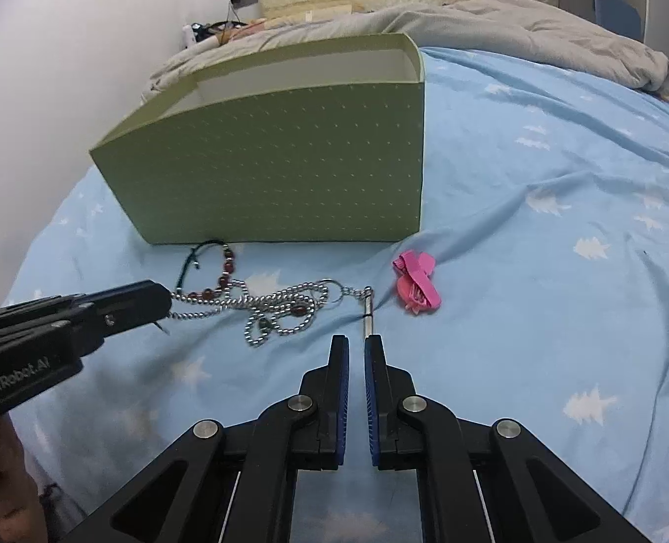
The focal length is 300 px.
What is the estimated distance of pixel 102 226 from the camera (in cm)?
29.9

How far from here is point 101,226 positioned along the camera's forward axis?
0.983 feet

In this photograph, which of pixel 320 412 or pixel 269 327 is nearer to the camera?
pixel 320 412

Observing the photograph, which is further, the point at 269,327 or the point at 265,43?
the point at 265,43

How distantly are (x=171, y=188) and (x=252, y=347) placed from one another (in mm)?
127

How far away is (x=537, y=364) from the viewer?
5.02 inches

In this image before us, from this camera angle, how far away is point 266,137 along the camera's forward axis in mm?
153

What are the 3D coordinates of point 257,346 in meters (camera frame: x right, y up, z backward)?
(-0.044, -0.042, -0.165)

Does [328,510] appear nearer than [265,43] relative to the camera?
Yes

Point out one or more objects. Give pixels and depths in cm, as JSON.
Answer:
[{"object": "green box", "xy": [276, 168], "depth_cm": 16.8}]

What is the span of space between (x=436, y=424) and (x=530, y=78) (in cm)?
58.5

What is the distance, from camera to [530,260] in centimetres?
16.8

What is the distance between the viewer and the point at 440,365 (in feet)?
0.46

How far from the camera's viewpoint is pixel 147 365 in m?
0.17

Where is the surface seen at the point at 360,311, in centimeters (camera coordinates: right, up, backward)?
(1.4, -2.2, -16.7)

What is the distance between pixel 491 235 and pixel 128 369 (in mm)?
267

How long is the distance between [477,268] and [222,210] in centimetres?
17.3

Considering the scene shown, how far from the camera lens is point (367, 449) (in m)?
0.12
